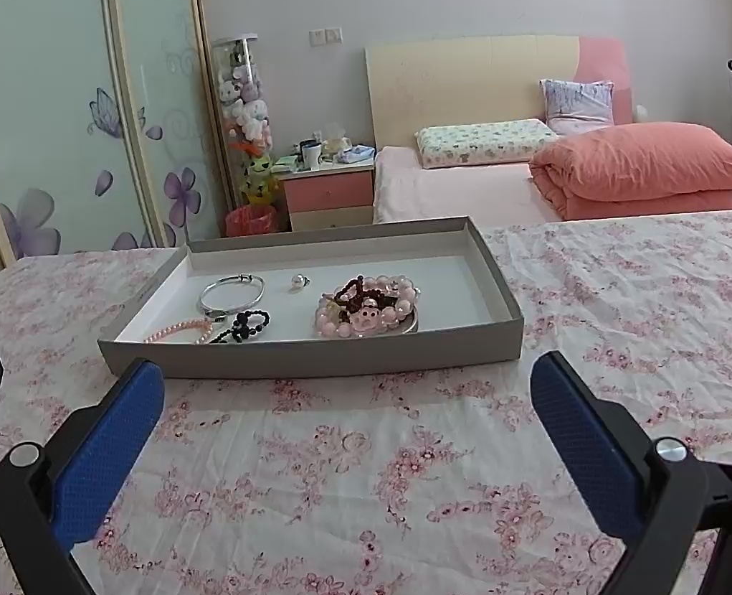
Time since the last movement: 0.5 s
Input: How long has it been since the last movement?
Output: 0.5 seconds
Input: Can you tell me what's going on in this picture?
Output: A gripper faces a shallow box of bracelets and other jewellery on a floral cloth, in a bedroom with a bed, a nightstand and a tall clear container of soft toys behind.
Input: What is the distance between the camera and the tray seen at (321, 358)?
Output: 300mm
Input: How far from the camera would you say pixel (141, 459) is?
Output: 247mm
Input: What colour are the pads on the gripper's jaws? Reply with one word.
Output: Blue
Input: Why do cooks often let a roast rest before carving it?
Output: Resting helps the meat keep more of its juices when it is cut.
Input: Distance between the tray seen at (321, 358) and pixel (448, 545) please
Output: 154mm
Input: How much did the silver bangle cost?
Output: Can't tell from the photo.
Input: Give the depth of pixel (471, 268) relative to the camera.
Output: 423mm
